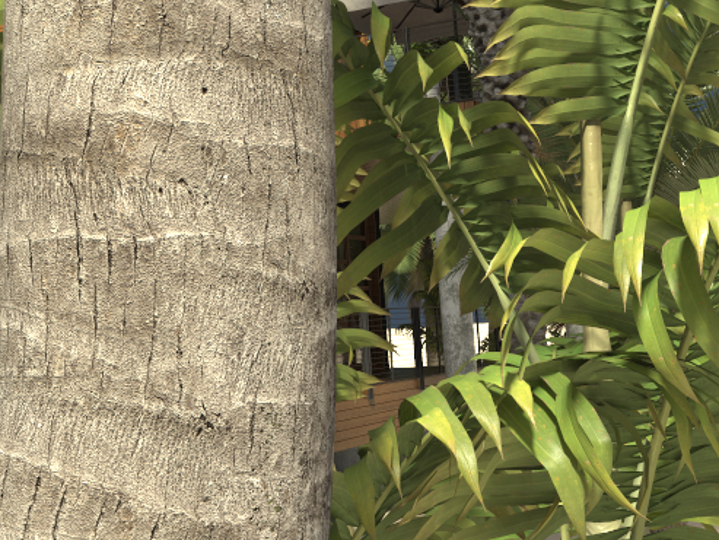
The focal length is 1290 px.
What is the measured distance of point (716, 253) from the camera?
234 centimetres

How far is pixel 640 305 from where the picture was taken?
1.99m

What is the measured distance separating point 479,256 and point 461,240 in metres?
0.15

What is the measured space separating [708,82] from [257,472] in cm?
492

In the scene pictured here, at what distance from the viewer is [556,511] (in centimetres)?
273

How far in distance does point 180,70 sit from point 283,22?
0.14 m

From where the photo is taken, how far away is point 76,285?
1.36m

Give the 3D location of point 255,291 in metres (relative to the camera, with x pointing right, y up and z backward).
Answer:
(-0.11, -0.02, -1.39)

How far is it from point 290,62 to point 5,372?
47cm

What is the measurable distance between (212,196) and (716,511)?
190 cm

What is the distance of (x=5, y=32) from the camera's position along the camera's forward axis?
150 centimetres

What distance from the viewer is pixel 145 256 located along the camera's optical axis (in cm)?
135

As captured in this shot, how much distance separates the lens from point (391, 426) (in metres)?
2.35

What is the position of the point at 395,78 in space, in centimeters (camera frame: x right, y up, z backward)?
(9, 45, -301)

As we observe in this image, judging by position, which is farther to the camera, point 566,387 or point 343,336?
point 343,336

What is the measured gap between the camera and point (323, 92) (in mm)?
1490

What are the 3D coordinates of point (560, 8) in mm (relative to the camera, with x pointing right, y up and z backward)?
(507, 659, -3229)

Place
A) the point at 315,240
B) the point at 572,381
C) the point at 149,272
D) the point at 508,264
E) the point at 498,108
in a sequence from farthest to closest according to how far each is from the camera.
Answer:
the point at 498,108 > the point at 572,381 > the point at 508,264 > the point at 315,240 > the point at 149,272

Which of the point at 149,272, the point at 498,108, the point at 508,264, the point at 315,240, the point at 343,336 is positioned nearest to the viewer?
the point at 149,272

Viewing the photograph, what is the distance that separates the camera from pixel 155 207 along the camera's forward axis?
135 centimetres

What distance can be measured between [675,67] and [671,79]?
166 centimetres

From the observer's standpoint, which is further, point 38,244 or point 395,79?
point 395,79

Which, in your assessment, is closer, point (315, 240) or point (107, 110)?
point (107, 110)
